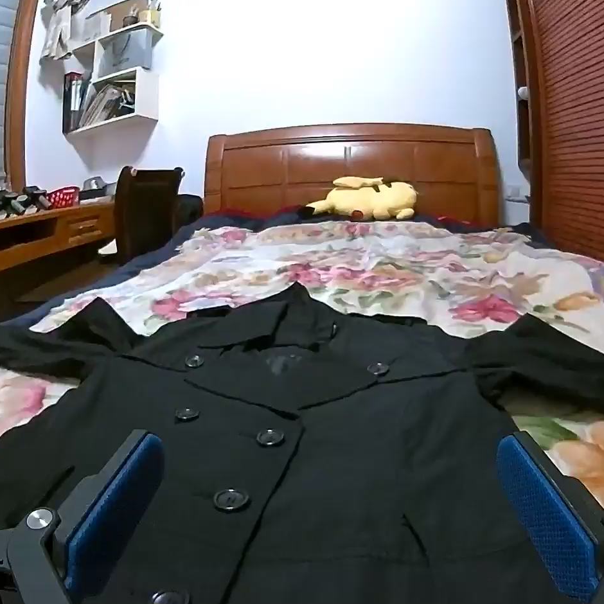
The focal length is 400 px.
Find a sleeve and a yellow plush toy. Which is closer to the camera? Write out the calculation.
Sleeve: pixel (534, 357), depth: about 36.5 cm
Yellow plush toy: pixel (356, 197), depth: about 157.4 cm
Compare the depths: 36.5 < 157.4
Closer: sleeve
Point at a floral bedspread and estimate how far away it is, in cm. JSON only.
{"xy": [470, 302], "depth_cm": 65.8}
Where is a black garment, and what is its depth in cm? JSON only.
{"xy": [377, 577], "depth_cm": 17.6}
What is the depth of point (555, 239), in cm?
129.0
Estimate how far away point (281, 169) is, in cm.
176.5
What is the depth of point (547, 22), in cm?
102.9
